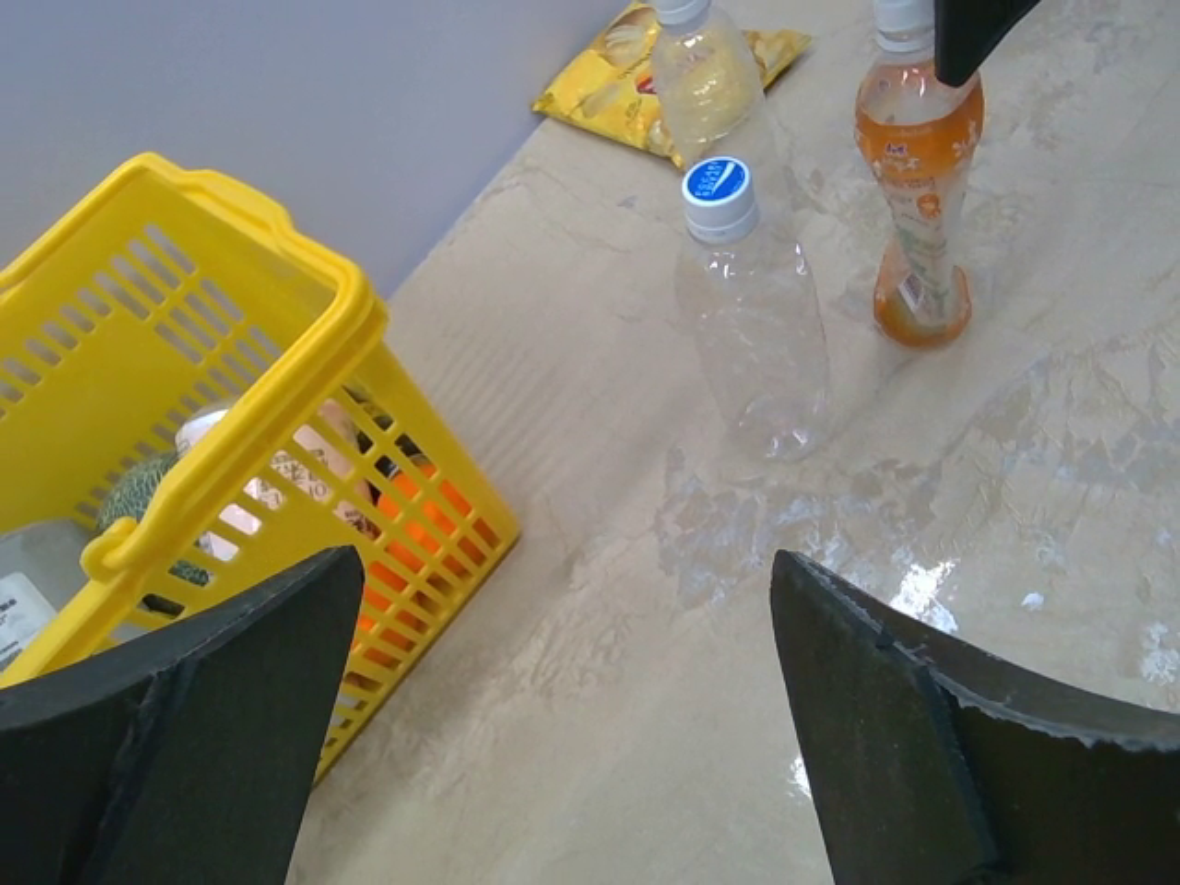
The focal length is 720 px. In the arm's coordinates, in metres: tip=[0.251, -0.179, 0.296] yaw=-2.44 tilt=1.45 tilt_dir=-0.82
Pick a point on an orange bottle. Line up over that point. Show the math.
Orange bottle: at (919, 128)
Going straight down, the gripper lands at: (797, 783)
Gap right in the image ≈ 0.124 m
Gap up in the image ≈ 0.242 m
Image right, in the arm's axes = (cos(yaw), sin(yaw)) = (cos(-2.44), sin(-2.44)) = (-0.764, -0.645)
Image up, in the arm's axes = (-sin(yaw), cos(yaw)) = (0.645, -0.764)
Move = gap right * image right + gap up * image up = 0.124 * (-0.764, -0.645) + 0.242 * (0.645, -0.764) = (0.061, -0.265) m
New position = tip + move = (0.251, -0.179) + (0.061, -0.265) = (0.312, -0.444) m
Length of the move = sqrt(0.061^2 + (-0.265)^2) = 0.272 m
Already lined up (within 0.02 m)? 0.272 >= 0.02, so no
